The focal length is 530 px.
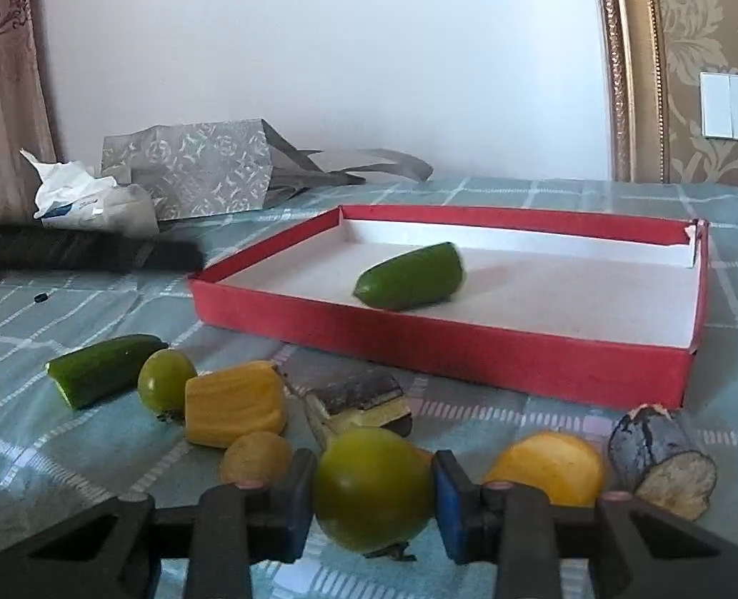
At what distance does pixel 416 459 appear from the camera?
12.5 centimetres

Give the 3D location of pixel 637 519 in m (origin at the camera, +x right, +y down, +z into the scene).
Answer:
(0.044, 0.035, 0.074)

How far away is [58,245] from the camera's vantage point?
0.146 m

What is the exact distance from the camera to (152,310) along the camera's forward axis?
0.410m

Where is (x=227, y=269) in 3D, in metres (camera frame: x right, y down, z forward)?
(-0.105, -0.023, 0.386)

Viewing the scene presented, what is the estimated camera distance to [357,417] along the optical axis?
0.667 feet

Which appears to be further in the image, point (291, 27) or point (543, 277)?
point (291, 27)

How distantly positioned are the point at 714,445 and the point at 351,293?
25.8cm

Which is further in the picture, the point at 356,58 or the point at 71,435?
the point at 356,58

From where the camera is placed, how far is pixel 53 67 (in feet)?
3.562

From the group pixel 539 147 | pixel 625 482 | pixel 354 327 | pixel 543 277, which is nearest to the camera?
pixel 625 482

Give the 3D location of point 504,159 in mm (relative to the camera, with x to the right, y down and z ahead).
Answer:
(214, -224, 809)

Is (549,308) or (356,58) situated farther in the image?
(356,58)

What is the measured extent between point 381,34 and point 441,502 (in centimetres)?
83.8

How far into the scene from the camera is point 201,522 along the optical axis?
0.077 meters

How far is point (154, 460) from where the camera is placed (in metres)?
0.228

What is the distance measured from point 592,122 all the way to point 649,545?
787mm

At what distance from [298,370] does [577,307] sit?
0.557ft

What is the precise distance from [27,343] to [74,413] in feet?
0.560

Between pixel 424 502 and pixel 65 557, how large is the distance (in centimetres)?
8.2

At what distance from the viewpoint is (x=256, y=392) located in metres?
0.236

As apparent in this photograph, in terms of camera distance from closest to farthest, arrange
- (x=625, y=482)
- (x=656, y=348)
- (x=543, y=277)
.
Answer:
(x=625, y=482) < (x=656, y=348) < (x=543, y=277)

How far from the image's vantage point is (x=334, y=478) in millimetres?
121
